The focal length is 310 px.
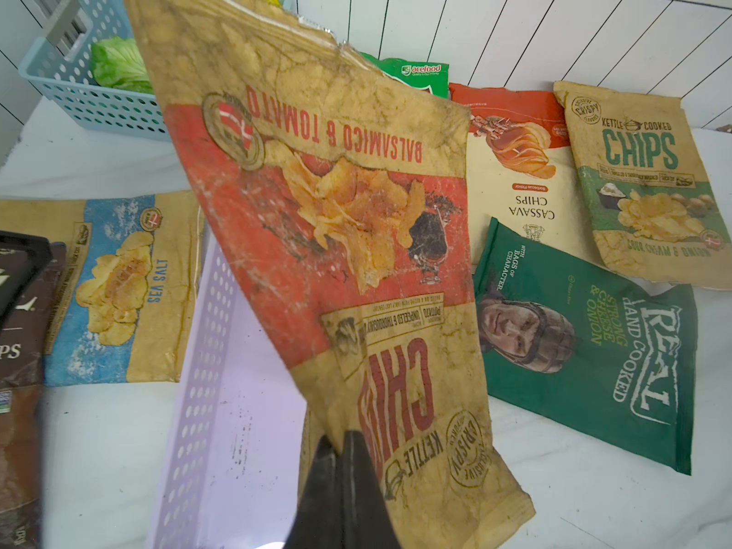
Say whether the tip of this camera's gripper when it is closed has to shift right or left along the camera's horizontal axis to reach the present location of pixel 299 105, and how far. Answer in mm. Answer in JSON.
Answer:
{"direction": "left", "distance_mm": 20}

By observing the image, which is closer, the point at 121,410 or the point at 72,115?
the point at 121,410

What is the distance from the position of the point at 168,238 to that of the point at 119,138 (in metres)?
0.189

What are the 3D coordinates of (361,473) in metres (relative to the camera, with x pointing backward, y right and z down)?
(-0.074, -0.002, 0.045)

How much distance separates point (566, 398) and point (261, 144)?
16.02 inches

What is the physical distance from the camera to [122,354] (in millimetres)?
299

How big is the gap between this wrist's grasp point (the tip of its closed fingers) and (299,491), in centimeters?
2.6

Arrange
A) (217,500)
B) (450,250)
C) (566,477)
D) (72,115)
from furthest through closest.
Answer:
1. (72,115)
2. (566,477)
3. (217,500)
4. (450,250)

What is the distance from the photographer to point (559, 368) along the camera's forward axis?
0.375m

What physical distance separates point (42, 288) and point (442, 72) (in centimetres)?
58.2

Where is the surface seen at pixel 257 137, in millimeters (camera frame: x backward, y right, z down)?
(-102, -38, -44)

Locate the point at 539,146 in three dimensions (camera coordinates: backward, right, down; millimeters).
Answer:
(-470, 250, -174)

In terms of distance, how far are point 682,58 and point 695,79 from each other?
4.5 cm

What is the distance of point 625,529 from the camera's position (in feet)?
1.095

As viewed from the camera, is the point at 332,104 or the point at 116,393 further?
the point at 116,393

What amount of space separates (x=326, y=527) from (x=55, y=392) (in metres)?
0.408

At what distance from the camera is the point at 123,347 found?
0.990 feet

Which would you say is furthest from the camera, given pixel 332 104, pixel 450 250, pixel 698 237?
pixel 698 237

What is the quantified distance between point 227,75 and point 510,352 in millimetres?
381

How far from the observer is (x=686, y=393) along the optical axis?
0.373 meters

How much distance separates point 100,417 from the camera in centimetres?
29.8

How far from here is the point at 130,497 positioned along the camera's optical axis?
0.919 ft

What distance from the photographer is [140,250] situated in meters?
0.348

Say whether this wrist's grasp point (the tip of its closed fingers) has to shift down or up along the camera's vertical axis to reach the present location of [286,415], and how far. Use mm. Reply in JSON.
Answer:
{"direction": "down", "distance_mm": 87}

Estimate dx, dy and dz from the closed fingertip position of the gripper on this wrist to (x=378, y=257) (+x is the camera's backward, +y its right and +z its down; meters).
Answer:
(-0.055, 0.013, -0.058)

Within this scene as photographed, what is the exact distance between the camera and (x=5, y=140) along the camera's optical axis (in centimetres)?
41.1

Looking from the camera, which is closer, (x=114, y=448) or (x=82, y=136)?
(x=114, y=448)
